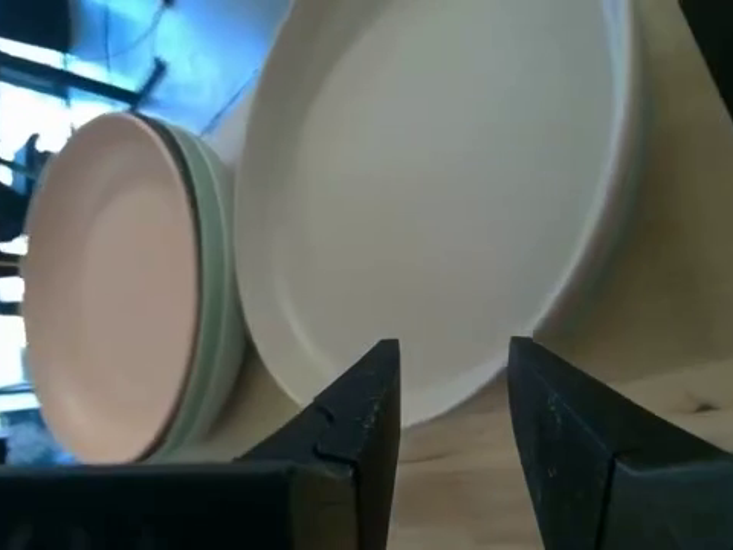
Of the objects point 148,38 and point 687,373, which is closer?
point 687,373

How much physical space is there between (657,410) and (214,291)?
0.778 feet

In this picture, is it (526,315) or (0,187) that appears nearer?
(526,315)

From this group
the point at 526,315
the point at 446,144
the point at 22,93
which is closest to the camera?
the point at 526,315

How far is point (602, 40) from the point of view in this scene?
0.143 meters

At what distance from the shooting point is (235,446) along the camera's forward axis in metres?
0.277

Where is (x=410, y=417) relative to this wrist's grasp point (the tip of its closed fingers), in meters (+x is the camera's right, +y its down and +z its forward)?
(-0.004, 0.031, 0.066)

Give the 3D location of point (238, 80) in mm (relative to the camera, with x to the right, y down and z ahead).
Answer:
(-594, -916, 2388)

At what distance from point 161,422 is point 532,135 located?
208mm

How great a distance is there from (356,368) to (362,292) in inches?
4.84

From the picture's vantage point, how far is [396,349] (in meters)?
0.096

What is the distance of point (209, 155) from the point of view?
26.7 centimetres

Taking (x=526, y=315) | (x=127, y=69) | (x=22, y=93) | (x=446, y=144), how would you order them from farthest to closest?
(x=127, y=69), (x=22, y=93), (x=446, y=144), (x=526, y=315)

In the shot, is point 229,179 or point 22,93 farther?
point 22,93

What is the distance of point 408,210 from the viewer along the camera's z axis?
0.643 feet

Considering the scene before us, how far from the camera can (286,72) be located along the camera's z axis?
0.812 feet

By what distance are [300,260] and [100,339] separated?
6.92 inches

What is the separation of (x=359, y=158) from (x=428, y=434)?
23.3cm

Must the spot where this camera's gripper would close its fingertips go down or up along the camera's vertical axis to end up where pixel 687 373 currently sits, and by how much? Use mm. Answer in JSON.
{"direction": "down", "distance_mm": 33}

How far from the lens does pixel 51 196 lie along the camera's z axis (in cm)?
33.4

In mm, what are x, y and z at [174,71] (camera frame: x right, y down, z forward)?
(-1085, -1163, 2918)

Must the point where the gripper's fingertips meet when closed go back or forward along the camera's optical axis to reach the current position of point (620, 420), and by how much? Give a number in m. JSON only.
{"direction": "back", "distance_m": 0.042}

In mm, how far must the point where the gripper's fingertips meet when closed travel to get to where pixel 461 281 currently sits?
72

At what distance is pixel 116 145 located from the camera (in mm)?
296

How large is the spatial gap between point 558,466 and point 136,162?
285 millimetres

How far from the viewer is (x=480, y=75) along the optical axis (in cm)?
17.5

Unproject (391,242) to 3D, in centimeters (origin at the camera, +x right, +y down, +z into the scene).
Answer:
(1.1, -1.3, 20.2)
